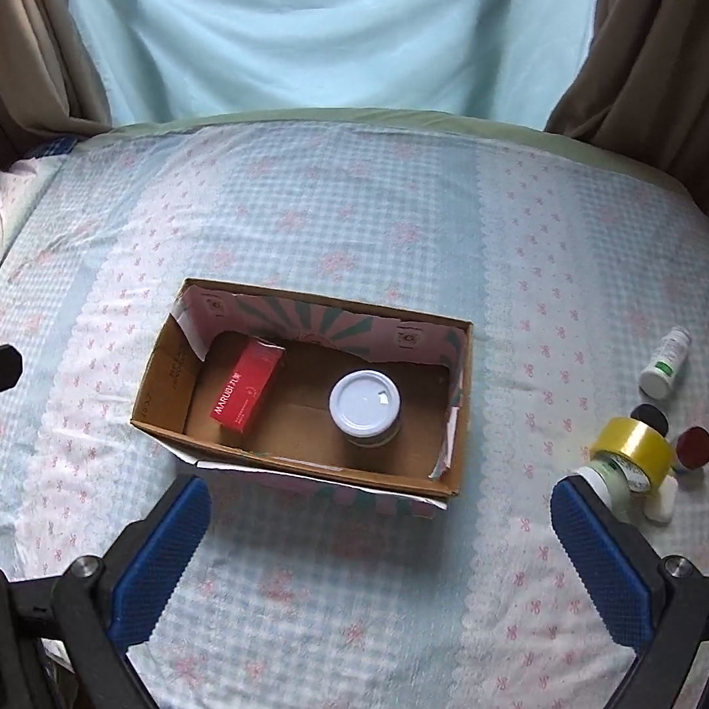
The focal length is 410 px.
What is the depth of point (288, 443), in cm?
43.5
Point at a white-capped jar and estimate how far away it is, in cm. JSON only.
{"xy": [607, 483], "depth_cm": 35.2}
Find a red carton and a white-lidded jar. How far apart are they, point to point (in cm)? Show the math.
Red carton: at (246, 393), depth ≈ 41.7 cm
White-lidded jar: at (364, 405), depth ≈ 40.0 cm
Gap in the image plane ≈ 12.7 cm
Depth gap = 41.7 - 40.0 = 1.7 cm
Straight-line distance = √(gap in the image plane² + depth gap²) = √(12.7² + 1.7²) = 12.8 cm
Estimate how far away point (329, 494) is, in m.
0.396
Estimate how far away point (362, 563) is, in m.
0.381
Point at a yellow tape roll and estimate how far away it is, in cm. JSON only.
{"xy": [633, 444], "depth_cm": 34.5}
